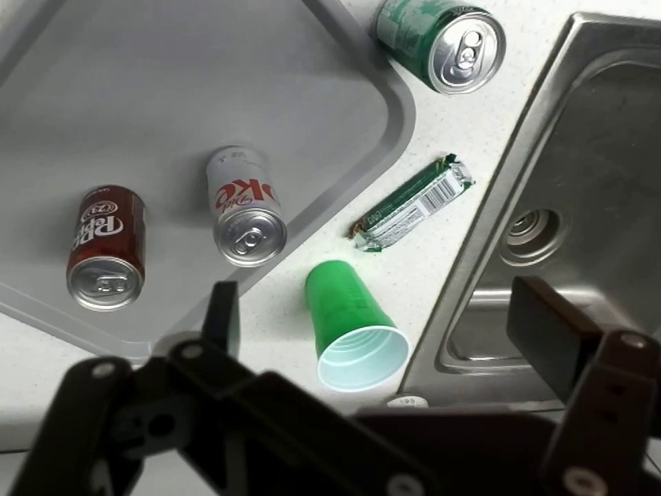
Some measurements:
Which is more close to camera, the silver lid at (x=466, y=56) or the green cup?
The silver lid
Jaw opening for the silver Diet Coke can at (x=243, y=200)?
5.0 centimetres
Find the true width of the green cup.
7.4 centimetres
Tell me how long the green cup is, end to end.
12.7 centimetres
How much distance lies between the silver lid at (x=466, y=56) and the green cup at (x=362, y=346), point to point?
30.8 centimetres
